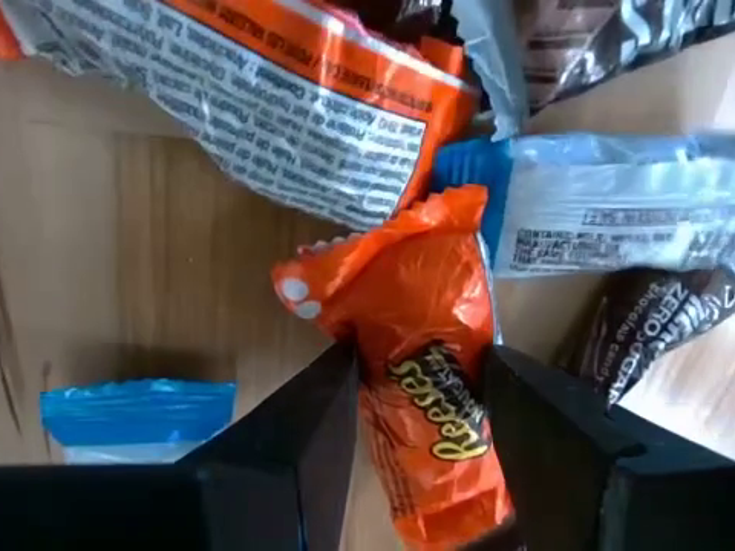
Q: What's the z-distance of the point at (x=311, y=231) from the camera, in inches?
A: 3.7 in.
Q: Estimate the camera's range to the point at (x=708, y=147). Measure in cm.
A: 8.7 cm.
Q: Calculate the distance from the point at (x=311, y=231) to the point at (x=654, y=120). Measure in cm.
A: 7.5 cm.
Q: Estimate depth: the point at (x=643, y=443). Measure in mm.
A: 62 mm.
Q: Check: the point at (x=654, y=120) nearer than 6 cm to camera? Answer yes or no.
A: No.
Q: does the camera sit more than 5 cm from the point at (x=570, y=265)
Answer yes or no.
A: Yes.
